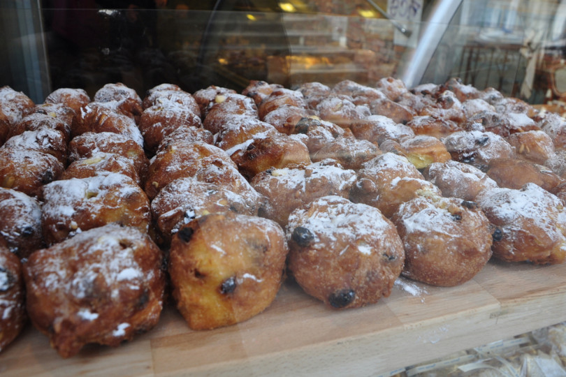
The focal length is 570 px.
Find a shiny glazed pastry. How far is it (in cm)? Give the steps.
Position in the image: (95, 288)
Endpoints: (28, 312), (162, 262)
Span in the image = sqrt((162 - 28)**2 + (312 - 262)**2) = 143 px
Real span ~ 8.0 cm
Depth = focal length * real span / span in the image = 570 * 8.0 / 143 = 31.9 cm
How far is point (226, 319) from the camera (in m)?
0.350
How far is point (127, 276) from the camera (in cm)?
32.2
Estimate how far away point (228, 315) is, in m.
0.349
